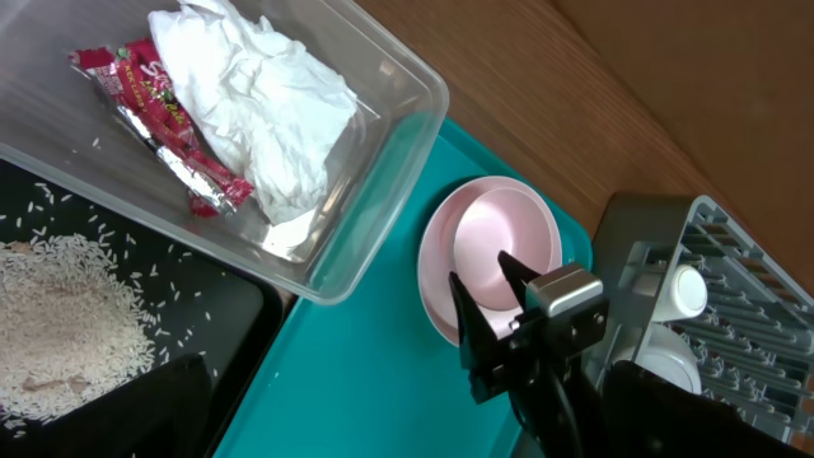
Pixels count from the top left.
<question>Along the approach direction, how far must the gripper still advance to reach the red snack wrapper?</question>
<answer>That'd be 221 mm.</answer>
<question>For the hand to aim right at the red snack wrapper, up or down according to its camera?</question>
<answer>Up in the wrist-cam view.</answer>
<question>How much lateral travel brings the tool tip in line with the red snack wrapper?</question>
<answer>My estimate is 187 mm left.</answer>
